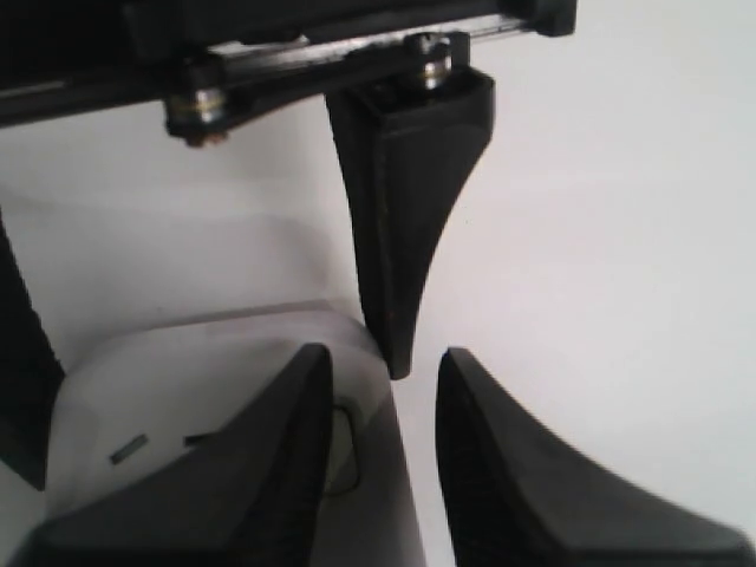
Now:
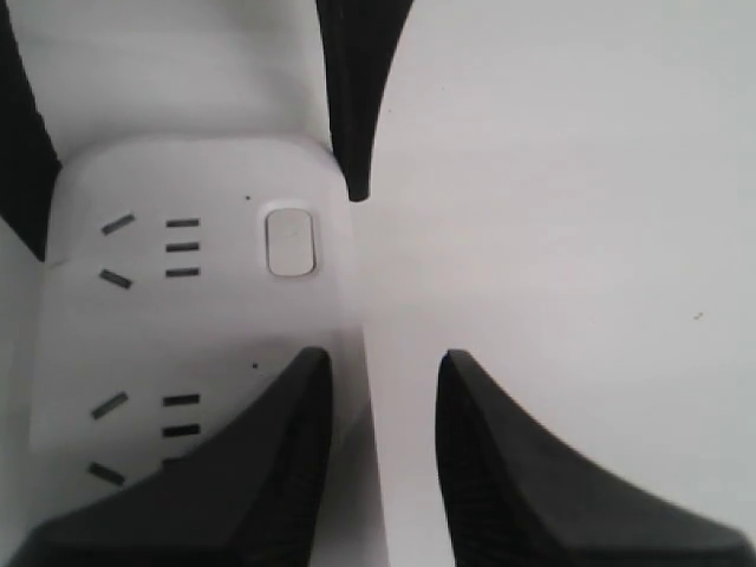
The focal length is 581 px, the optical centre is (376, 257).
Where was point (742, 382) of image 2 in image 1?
out of view
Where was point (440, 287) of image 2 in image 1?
hidden
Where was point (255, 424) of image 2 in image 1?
on the gripper
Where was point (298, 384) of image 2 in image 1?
on the gripper
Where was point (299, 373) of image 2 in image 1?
on the gripper
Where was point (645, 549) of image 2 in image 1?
on the gripper
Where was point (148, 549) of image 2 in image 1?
on the gripper
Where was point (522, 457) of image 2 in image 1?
on the gripper
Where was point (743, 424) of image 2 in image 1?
out of view
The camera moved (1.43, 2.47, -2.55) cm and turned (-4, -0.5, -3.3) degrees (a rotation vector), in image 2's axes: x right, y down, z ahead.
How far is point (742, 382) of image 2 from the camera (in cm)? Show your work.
Match in image 1: out of view, so can't triangulate
Depth by eye ~ 17.6 cm
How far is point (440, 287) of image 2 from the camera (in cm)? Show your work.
Match in image 1: hidden, so can't triangulate
Depth by eye ~ 17.2 cm
